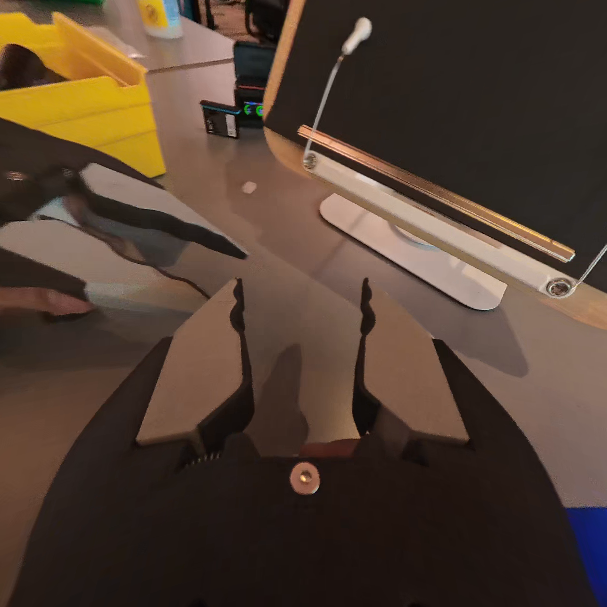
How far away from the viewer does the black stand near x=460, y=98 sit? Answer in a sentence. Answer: The camera sees the black stand near x=460, y=98 at a depth of 16.6 cm.
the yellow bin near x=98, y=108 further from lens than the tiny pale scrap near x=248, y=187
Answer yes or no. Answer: no
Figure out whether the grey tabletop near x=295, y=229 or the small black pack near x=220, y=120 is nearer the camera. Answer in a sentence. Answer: Comparing how far the small black pack near x=220, y=120 and the grey tabletop near x=295, y=229 are from the camera, the nearer is the grey tabletop.
